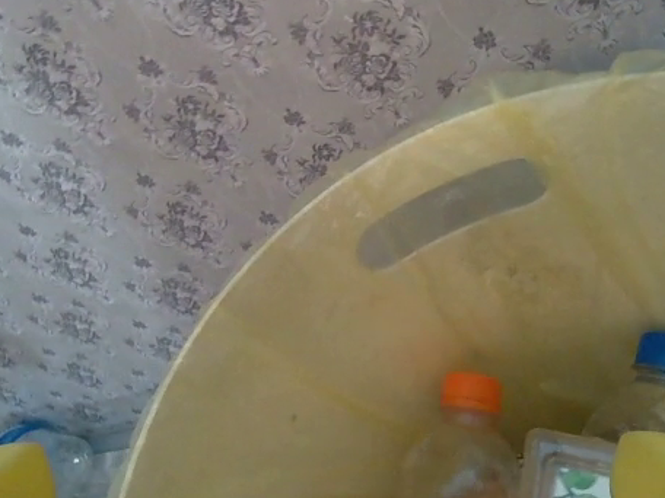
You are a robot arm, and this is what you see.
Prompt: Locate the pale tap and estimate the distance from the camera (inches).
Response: Not found

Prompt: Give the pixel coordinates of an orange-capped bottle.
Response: (455, 482)

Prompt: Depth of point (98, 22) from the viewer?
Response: 11.9 inches

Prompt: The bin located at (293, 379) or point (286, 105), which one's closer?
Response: The bin located at (293, 379)

